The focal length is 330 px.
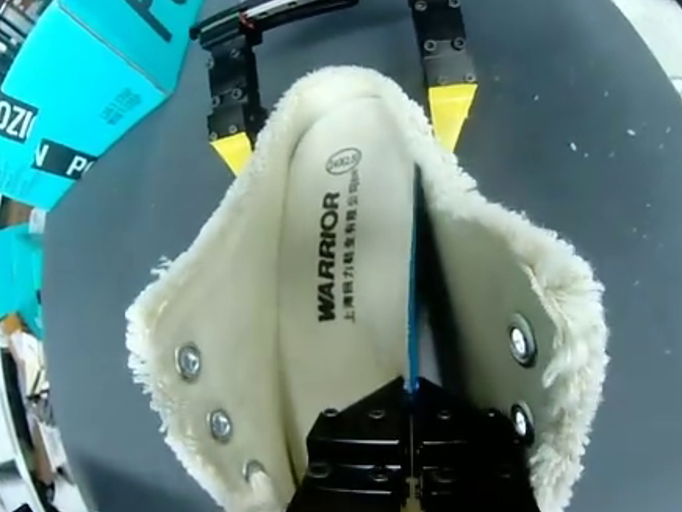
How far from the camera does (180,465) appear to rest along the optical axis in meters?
0.179

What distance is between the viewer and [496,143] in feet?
0.467

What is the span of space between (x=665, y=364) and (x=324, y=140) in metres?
0.194

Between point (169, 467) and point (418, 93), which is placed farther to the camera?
point (169, 467)

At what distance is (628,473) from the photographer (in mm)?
90

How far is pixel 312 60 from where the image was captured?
19.2 cm

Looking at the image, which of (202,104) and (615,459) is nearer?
(615,459)

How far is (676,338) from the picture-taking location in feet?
0.308

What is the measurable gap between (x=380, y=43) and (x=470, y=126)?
8.6 centimetres

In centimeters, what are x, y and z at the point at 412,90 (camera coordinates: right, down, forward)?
(3.5, -9.1, 16.3)

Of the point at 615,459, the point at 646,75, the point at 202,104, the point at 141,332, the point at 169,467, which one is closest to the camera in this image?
the point at 141,332

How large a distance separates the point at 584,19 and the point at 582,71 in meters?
0.059

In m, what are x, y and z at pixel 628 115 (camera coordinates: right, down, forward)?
(0.153, -0.082, 0.119)

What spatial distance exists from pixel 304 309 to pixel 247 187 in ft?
0.149

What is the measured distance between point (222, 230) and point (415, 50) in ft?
0.515

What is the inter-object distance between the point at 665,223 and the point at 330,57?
22.0cm

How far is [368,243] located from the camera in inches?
4.53

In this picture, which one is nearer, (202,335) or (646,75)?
(202,335)

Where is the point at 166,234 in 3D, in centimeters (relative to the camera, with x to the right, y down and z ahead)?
(-12.3, -1.5, 20.8)

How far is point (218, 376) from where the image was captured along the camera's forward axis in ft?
0.265

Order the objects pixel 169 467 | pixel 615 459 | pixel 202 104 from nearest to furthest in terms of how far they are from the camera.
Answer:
pixel 615 459 → pixel 169 467 → pixel 202 104

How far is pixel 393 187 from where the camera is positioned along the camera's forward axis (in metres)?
0.118

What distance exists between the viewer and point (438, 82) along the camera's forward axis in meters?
0.109
